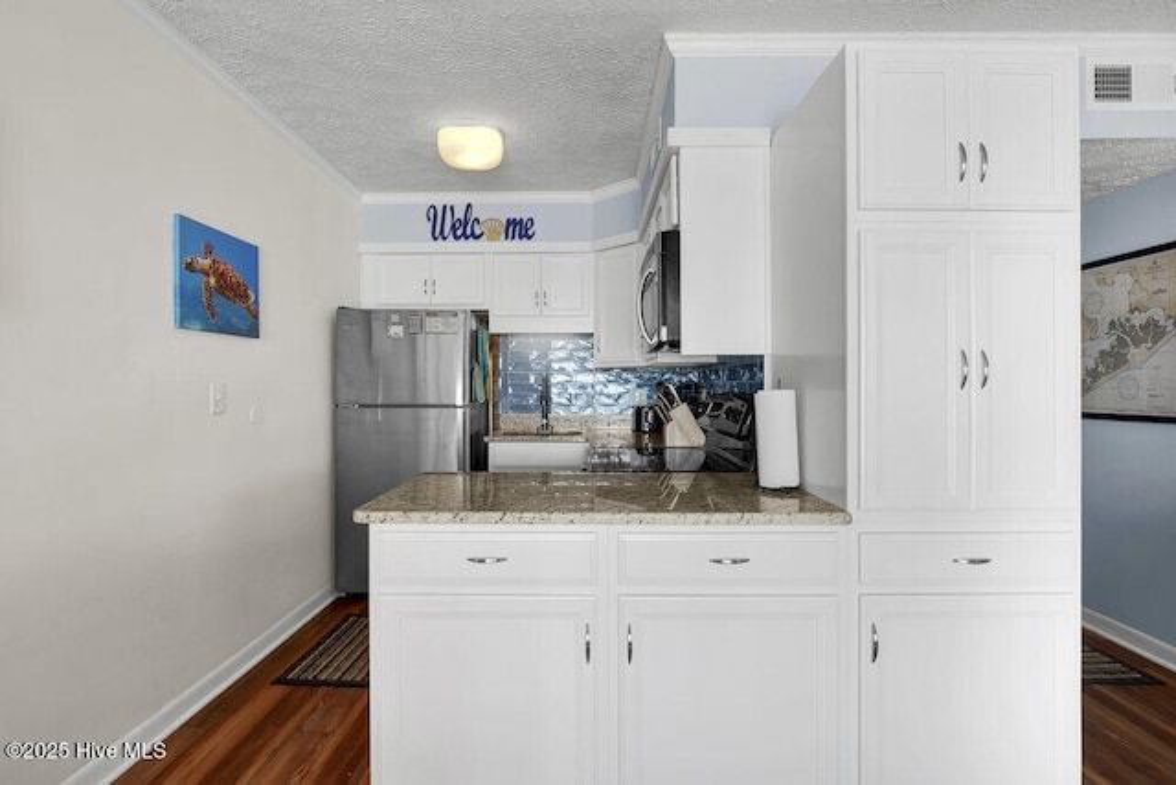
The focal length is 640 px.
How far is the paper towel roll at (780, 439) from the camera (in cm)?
188.5
